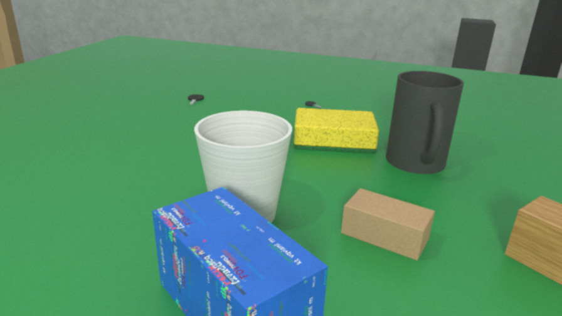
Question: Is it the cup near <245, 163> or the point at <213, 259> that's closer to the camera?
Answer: the point at <213, 259>

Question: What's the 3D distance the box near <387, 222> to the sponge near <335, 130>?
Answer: 21.4 centimeters

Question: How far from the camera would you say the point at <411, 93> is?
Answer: 51.9 centimeters

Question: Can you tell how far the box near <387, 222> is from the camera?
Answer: 40.0 centimeters

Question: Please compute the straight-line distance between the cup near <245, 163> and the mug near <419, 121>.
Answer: 24.6 centimeters

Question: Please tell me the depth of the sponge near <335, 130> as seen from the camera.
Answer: 59.0 centimeters

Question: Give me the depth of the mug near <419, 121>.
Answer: 52.4 centimeters

